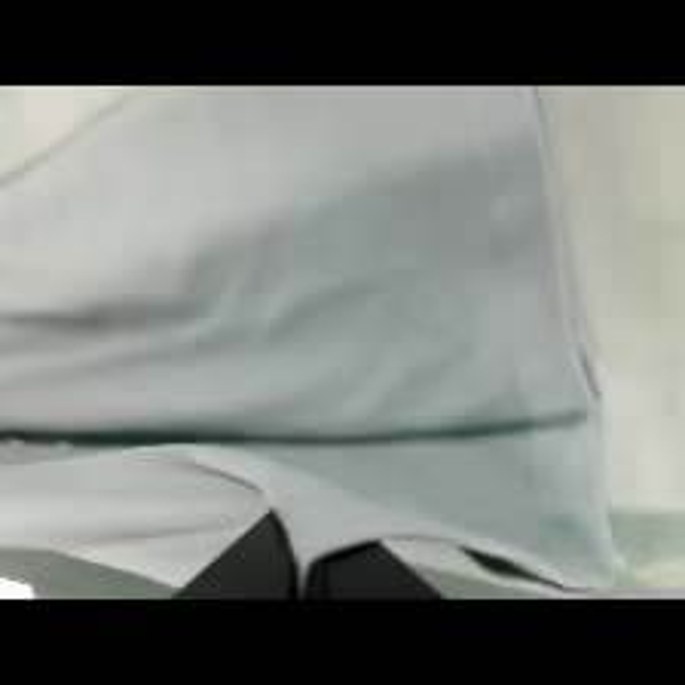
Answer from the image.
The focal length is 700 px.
Q1. I need to know which is nearer the camera, pixel (496,270) or pixel (215,188). Answer in JSON.
A1. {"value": "pixel (496,270)"}

Q2. Who is nearer to the camera, pixel (340,160) or pixel (619,322)? Answer in JSON.
A2. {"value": "pixel (619,322)"}

Q3. Depth to pixel (475,359), please. Give it in cm. Answer in JSON.
A3. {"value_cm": 24.5}

Q4. Depth estimate for pixel (365,148), please. Give it in cm. Answer in JSON.
A4. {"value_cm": 24.2}

Q5. Between pixel (643,206) and pixel (475,359), what's the distance? Give it in cm. Answer in JSON.
A5. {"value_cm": 7.2}

Q6. How far off is pixel (643,206) from whoever took this picture? Give it in cm. Answer in JSON.
A6. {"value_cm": 19.6}

